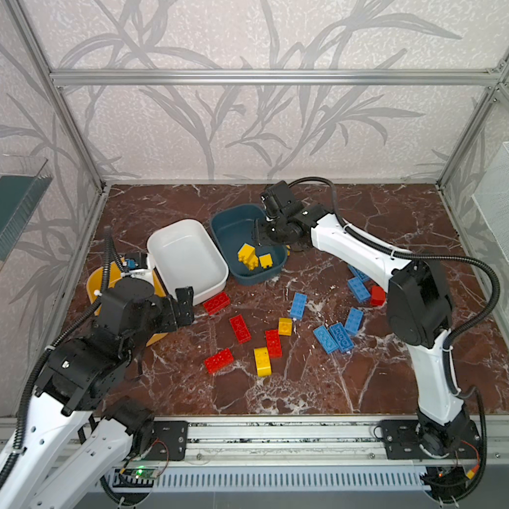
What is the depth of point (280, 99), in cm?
103.4
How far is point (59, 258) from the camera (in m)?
1.05
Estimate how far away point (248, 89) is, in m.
1.01
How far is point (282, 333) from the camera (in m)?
0.89
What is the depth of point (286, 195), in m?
0.74
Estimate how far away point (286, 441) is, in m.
0.76
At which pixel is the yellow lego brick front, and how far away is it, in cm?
(262, 357), 84.5 cm
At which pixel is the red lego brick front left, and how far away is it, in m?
(223, 358), 0.844 m
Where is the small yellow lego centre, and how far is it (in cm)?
(284, 328), 89.6 cm
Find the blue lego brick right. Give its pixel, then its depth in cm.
(353, 323), 90.3 cm
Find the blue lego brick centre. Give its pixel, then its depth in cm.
(299, 306), 93.5 cm
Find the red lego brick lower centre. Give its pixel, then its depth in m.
(274, 343), 0.863 m
